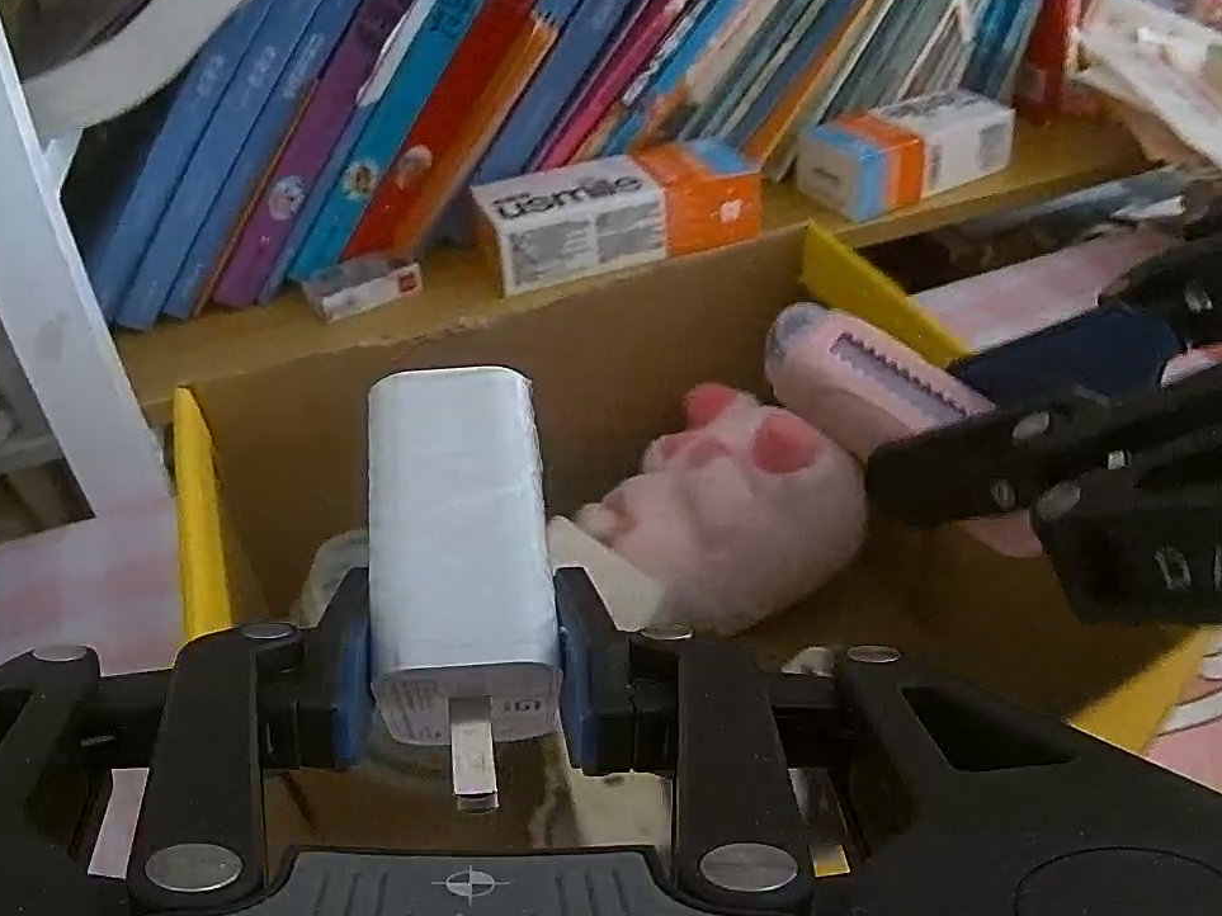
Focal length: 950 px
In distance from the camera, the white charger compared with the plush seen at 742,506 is closer.
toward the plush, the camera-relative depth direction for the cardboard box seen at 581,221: closer
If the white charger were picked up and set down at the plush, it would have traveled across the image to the right.
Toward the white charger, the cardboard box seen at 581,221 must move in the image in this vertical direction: down.
